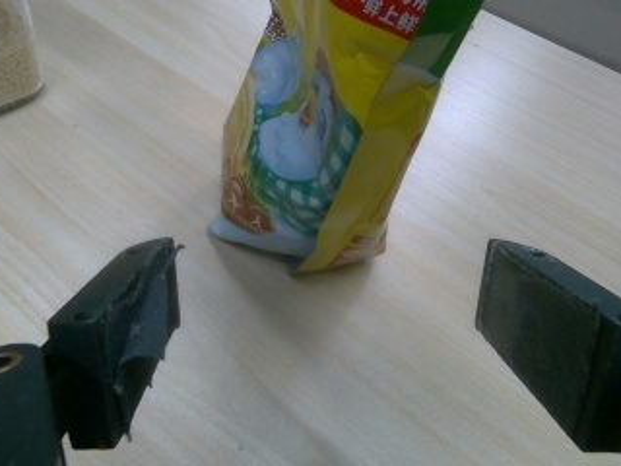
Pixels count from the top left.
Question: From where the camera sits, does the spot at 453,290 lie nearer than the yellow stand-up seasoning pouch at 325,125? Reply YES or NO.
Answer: NO.

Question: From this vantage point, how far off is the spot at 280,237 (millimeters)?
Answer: ~160 millimeters.

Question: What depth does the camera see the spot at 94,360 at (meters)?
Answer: ~0.062 meters.

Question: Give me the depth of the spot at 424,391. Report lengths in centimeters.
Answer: ~16.2 centimeters.

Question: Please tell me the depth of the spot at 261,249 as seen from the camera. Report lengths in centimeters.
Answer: ~18.5 centimeters.

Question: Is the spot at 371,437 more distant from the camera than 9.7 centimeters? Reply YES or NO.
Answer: YES.

